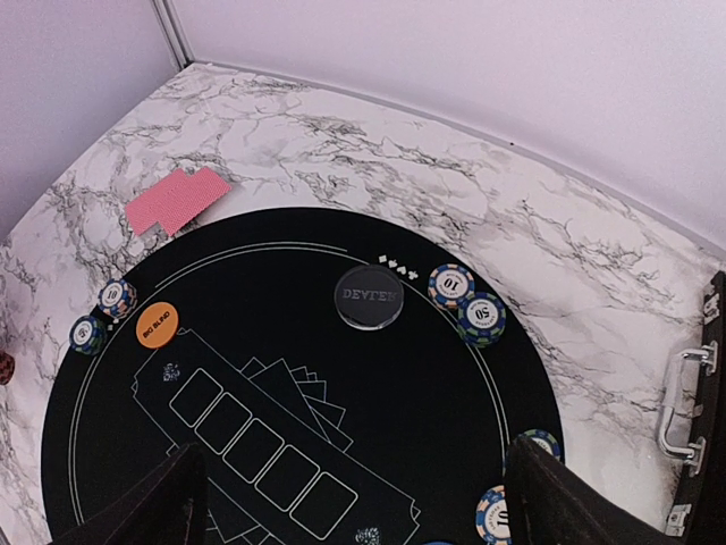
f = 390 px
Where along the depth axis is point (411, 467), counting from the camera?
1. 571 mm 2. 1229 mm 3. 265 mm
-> 3
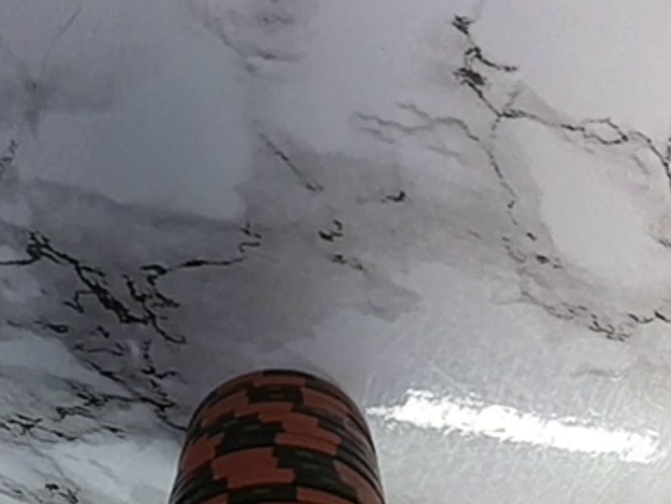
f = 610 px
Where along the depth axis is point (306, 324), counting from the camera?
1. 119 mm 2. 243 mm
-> 1
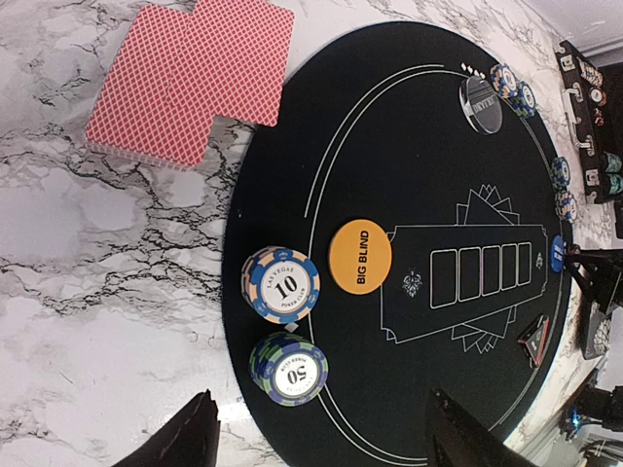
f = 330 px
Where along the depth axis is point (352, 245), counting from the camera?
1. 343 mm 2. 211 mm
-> 2
